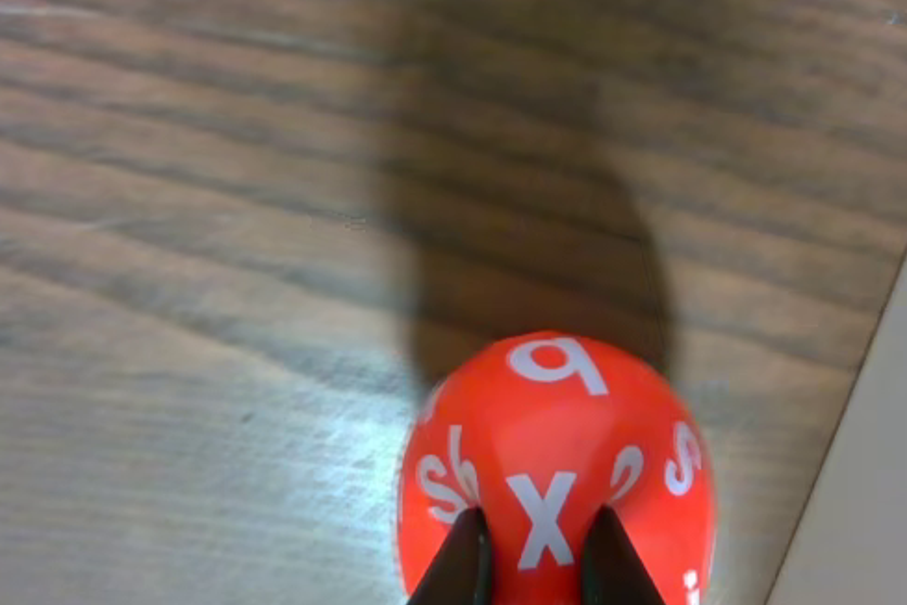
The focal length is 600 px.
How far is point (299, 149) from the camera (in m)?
0.124
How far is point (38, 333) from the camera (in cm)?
13.0
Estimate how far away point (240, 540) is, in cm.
14.5
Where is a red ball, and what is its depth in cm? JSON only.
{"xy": [555, 437], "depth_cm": 8.5}
